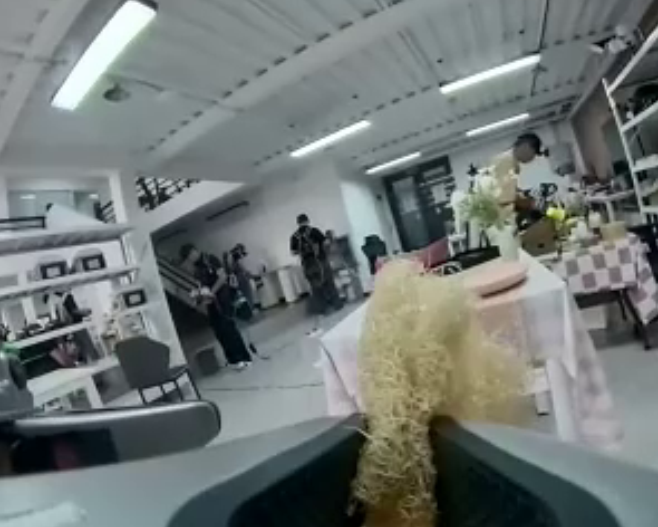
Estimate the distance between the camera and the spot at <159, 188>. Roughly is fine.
Around 17 feet
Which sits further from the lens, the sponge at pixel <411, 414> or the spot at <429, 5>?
The spot at <429, 5>
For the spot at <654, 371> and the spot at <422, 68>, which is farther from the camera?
The spot at <422, 68>
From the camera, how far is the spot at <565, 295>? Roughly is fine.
Around 2 feet
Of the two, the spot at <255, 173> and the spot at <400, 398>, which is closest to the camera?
The spot at <400, 398>
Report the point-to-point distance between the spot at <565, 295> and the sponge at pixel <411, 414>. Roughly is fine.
Around 2 feet
